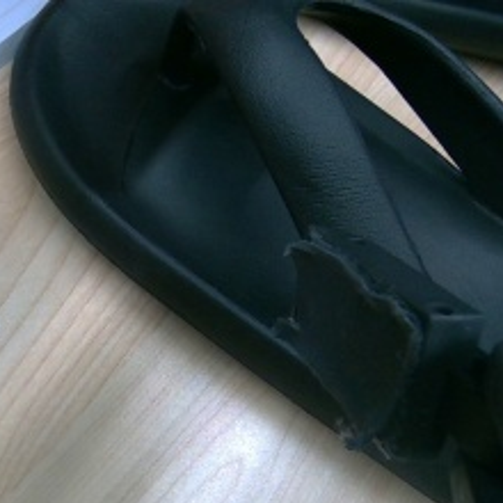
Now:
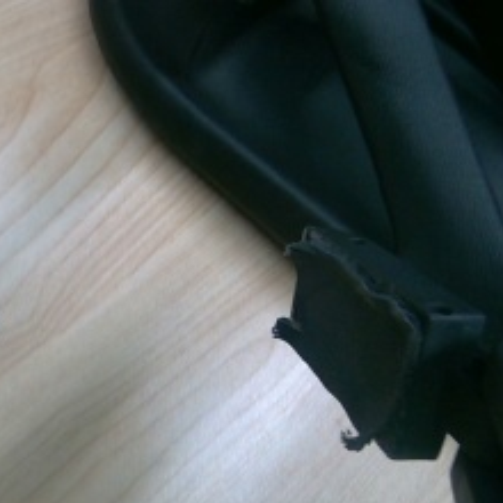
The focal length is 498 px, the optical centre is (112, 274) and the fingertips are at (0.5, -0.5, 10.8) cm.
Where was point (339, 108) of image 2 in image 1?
[272, 208]
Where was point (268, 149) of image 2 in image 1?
[211, 266]
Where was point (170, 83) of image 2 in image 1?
[101, 200]
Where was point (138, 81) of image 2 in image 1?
[68, 199]
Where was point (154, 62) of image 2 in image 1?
[82, 179]
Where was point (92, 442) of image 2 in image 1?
out of view
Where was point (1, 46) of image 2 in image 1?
out of view
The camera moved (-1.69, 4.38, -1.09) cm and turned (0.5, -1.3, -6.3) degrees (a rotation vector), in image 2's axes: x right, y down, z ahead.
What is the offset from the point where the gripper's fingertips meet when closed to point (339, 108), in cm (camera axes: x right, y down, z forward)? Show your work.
In image 1: (272, 208)
Lens distortion: small
With the camera's turn undone = (272, 208) rotated by (-0.5, 1.3, 6.3) degrees = (290, 231)
Shift in y = 231 - 108 = 123 px
Pixels from centre = 231 - 274 = -43 px
Depth = (focal length * move down - pixels from centre * move ahead) / shift = (498 * 4.38 - (-43) * (-1.09)) / 123 = (2181.24 - 46.87) / 123 = 2134.37 / 123 = 17.4 cm
Right of the camera = (x - centre x) * depth / focal length = (339 - 112) * 17.4 / 498 = 7.9 cm
Down from the camera = (y - centre y) * depth / focal length = (108 - 274) * 17.4 / 498 = -5.8 cm
Offset = (right, down, depth) - fingertips = (7.9, -5.8, 17.4) - (0.5, -0.5, 10.8) = (7.4, -5.3, 6.6) cm
Between the fingers? no
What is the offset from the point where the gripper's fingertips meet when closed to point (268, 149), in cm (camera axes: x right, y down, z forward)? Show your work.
In image 1: (211, 266)
Lens distortion: small
With the camera's turn undone = (211, 266) rotated by (-0.5, 1.3, 6.3) degrees = (223, 282)
Shift in y = 282 - 149 = 133 px
Pixels from centre = 282 - 274 = 8 px
Depth = (focal length * move down - pixels from centre * move ahead) / shift = (498 * 4.38 - 8 * (-1.09)) / 133 = (2181.24 - (-8.72)) / 133 = 2189.96 / 133 = 16.5 cm
Right of the camera = (x - centre x) * depth / focal length = (268 - 112) * 16.5 / 498 = 5.2 cm
Down from the camera = (y - centre y) * depth / focal length = (149 - 274) * 16.5 / 498 = -4.1 cm
Offset = (right, down, depth) - fingertips = (5.2, -4.1, 16.5) - (0.5, -0.5, 10.8) = (4.7, -3.6, 5.7) cm
Between the fingers? no
